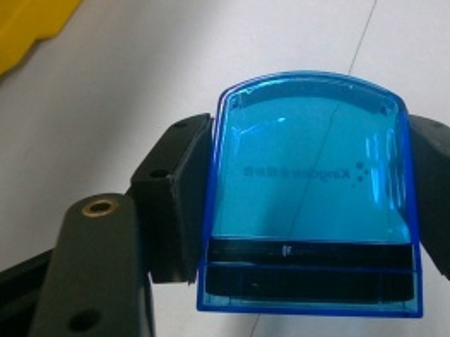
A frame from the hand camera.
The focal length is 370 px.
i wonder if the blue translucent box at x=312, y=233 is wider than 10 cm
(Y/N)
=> N.
